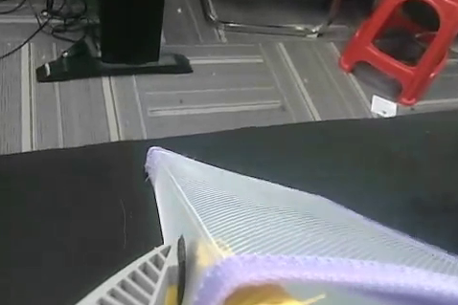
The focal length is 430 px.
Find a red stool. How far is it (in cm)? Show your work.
Location: (454, 6)
Opposite edges: (380, 3), (450, 43)
Span in the image = sqrt((450 - 380)^2 + (43 - 3)^2) = 81 px
True span ≈ 25.8 cm
Distance = focal length * true span / span in the image = 430 * 25.8 / 81 = 137.0 cm
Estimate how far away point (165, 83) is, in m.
1.347
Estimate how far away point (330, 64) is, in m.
1.569
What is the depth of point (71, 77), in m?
1.263
